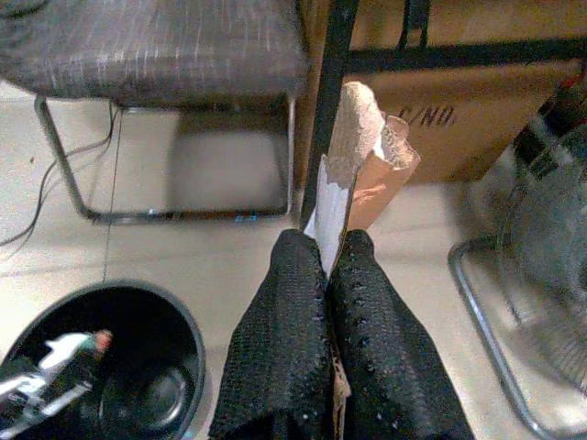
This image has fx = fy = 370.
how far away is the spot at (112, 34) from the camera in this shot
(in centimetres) Roughly 57.3 centimetres.
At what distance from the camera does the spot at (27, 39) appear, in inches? The depth is 21.3 inches.
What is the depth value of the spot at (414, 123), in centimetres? 77.9 centimetres from the camera.
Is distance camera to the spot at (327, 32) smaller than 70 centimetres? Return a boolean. true
